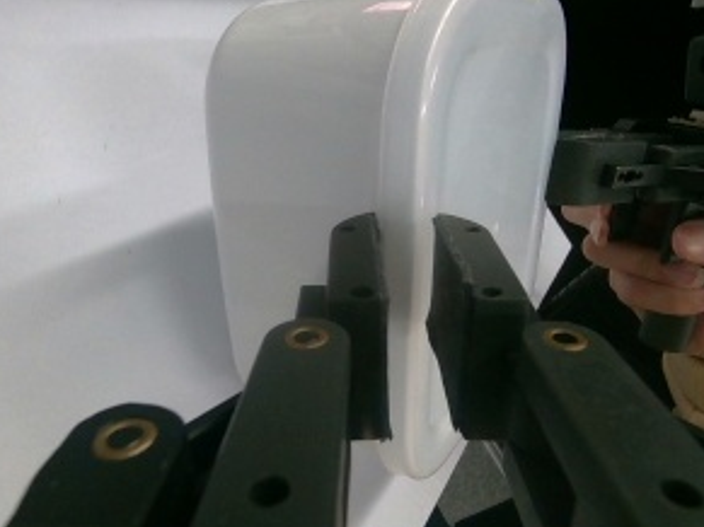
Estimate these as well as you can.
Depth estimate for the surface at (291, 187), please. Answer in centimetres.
roughly 14.1 cm
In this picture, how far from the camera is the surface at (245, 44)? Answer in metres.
roughly 0.145 m
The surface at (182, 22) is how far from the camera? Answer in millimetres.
roughly 240 mm
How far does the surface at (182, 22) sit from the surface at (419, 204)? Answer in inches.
roughly 7.1 in
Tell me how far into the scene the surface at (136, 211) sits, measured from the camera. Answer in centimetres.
roughly 18.1 cm
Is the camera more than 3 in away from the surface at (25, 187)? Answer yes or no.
yes
